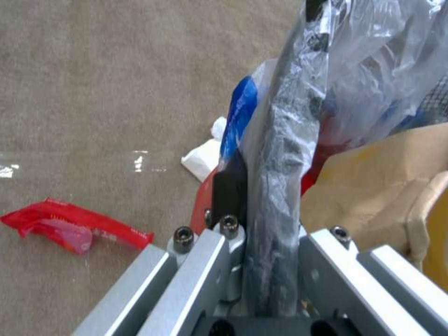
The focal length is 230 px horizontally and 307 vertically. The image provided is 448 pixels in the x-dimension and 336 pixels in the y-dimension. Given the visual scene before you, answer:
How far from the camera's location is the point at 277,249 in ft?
0.30

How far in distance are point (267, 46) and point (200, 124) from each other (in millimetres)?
499

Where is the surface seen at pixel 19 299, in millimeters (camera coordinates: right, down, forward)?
(-313, 153, 348)

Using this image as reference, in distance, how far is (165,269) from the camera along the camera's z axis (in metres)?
0.09

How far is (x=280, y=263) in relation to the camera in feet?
0.30

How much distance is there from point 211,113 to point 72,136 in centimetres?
34.5

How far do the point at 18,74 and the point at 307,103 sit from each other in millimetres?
610

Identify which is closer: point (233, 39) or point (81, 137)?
point (81, 137)

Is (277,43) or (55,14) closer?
(55,14)

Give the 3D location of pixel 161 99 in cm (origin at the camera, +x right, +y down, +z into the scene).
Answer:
(-16.5, -13.5, 61.0)

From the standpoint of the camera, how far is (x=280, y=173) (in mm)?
96

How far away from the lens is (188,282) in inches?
2.91

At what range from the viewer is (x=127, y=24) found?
0.66 meters

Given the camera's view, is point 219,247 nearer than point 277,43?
Yes

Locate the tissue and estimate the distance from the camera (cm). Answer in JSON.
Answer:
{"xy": [202, 158], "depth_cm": 54.0}

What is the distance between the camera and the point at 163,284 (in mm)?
83

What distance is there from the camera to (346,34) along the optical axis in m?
0.13

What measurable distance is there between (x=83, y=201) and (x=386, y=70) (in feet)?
1.58
